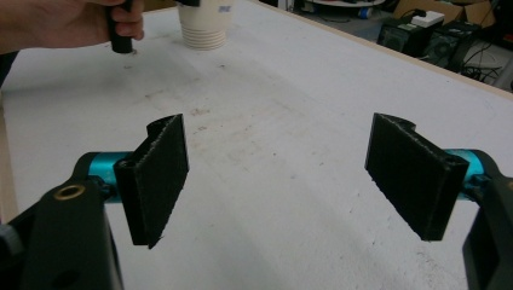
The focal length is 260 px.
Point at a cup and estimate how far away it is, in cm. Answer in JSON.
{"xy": [203, 15], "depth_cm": 39.4}
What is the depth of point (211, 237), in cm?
18.8
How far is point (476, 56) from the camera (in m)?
1.743
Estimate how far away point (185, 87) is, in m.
0.338
